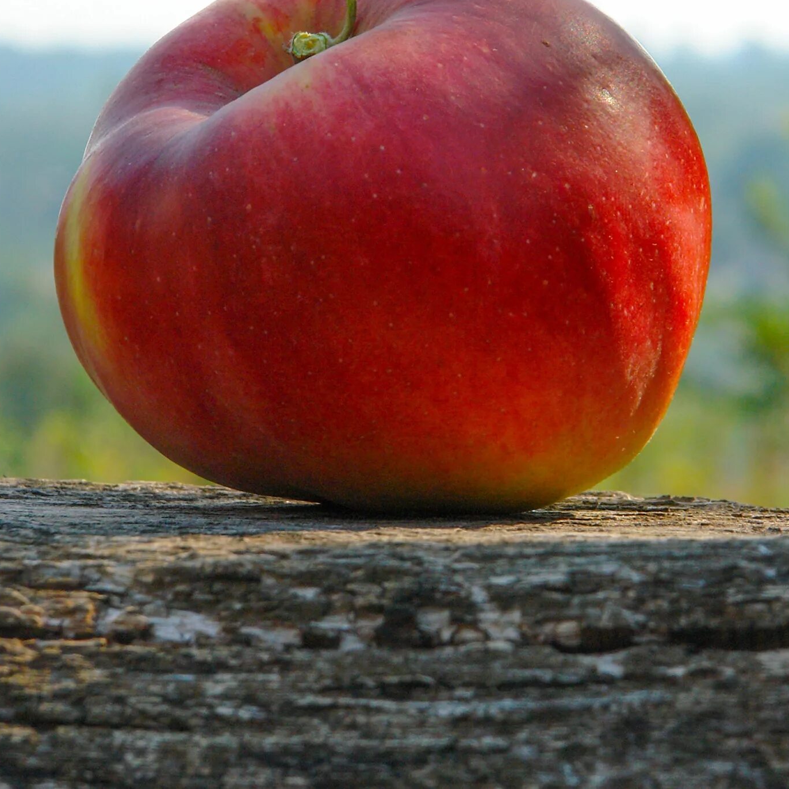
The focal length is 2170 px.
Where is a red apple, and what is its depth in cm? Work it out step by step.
Pixel: (392, 241)
Opposite edges: (61, 256), (708, 225)
Apparent span = sqrt((708 - 61)^2 + (256 - 225)^2) = 648 px
Real span: about 8.0 cm
Distance from the camera = focal length * real span / apparent span = 2170 * 8.0 / 648 = 26.8 cm
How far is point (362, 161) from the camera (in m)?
0.263
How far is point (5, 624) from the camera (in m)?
0.235
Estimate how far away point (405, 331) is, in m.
0.264
